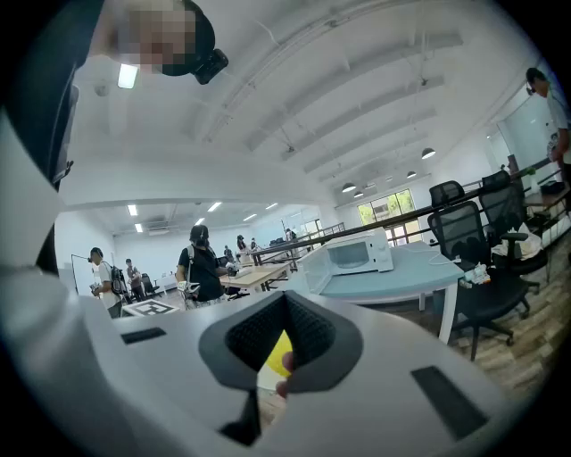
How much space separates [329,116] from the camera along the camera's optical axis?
2879mm

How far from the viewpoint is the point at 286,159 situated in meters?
4.231

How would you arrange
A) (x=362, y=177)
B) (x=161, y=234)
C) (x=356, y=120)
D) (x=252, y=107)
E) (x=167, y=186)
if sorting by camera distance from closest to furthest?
(x=167, y=186) → (x=252, y=107) → (x=356, y=120) → (x=161, y=234) → (x=362, y=177)

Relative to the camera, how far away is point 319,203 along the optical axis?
19.285ft

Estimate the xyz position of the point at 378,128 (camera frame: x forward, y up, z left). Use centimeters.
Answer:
(341.2, 326.2, -312.3)

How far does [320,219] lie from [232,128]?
4.571m

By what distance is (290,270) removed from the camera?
2.020 meters

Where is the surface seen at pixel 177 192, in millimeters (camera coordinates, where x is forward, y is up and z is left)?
(1890, 570, 1811)

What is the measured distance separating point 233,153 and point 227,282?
290.5 centimetres

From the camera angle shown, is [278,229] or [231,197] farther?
[278,229]

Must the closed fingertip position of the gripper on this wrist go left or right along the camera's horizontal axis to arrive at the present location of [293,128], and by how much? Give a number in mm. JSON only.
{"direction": "right", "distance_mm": 224}

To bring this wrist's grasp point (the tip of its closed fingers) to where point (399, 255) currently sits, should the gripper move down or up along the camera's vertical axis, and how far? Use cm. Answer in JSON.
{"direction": "down", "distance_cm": 17.2}

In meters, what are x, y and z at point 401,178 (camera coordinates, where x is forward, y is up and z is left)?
(5.049, 2.241, -5.518)

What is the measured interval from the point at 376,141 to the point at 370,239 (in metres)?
5.211

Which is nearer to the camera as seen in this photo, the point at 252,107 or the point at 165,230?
the point at 252,107

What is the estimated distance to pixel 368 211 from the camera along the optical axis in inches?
234.22

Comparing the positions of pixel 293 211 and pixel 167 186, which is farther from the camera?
pixel 293 211

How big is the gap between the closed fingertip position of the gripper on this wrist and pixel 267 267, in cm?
216.5

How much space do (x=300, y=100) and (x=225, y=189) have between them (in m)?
2.402

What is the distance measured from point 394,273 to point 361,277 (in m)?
0.209

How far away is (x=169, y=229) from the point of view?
484.3 centimetres

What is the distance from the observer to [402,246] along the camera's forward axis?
980 mm

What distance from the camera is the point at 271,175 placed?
3863 mm

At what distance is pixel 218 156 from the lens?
263.1cm

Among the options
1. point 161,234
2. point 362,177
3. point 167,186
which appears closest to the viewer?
point 167,186

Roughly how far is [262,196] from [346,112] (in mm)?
3208

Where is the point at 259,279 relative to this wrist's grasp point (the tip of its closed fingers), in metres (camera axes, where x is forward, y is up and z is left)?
(1.461, -0.602, 0.315)
